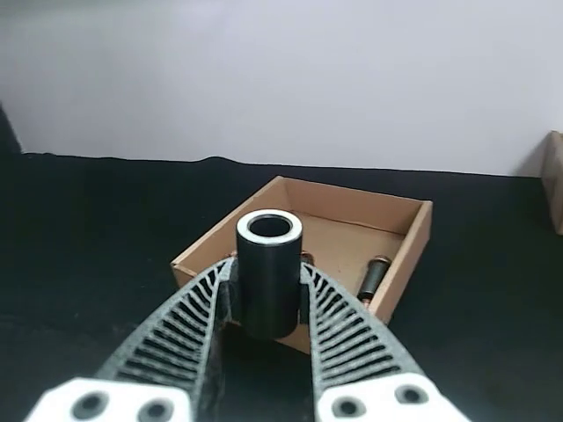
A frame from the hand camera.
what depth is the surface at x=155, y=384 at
Approx. 8.4 cm.

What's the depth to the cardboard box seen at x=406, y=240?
Approx. 29.9 cm.

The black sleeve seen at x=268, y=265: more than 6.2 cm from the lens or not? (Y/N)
Y.

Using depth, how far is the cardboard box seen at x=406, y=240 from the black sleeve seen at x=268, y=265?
Approx. 20.9 cm.

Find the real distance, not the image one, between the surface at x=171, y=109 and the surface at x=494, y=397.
Approx. 47.1 cm.

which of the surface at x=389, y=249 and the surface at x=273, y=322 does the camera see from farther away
The surface at x=389, y=249.

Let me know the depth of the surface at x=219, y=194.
Approx. 47.2 cm.

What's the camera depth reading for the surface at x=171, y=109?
Approx. 53.5 cm.

